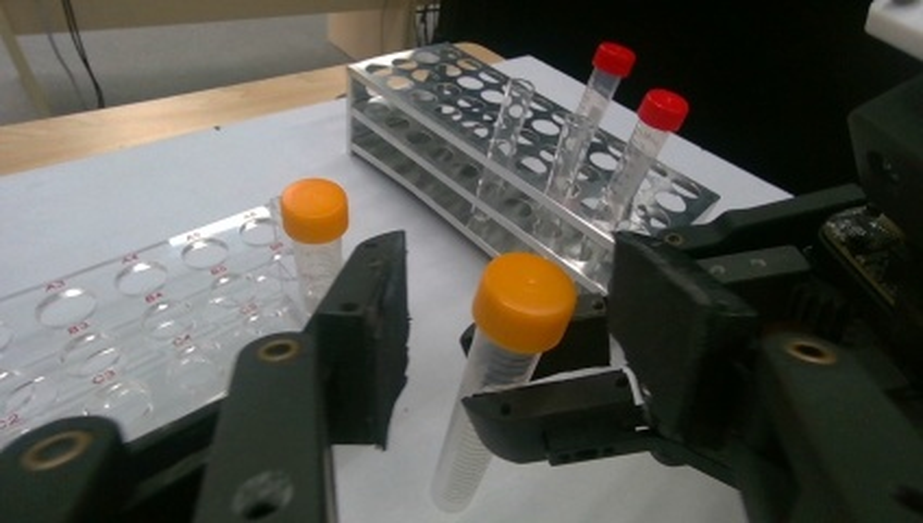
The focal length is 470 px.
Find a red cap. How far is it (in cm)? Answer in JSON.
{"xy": [665, 105], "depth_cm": 22.1}
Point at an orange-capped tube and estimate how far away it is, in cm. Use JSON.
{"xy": [523, 306], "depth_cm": 9.5}
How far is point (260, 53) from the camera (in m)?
2.039
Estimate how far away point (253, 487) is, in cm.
4.8
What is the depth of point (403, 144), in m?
0.327
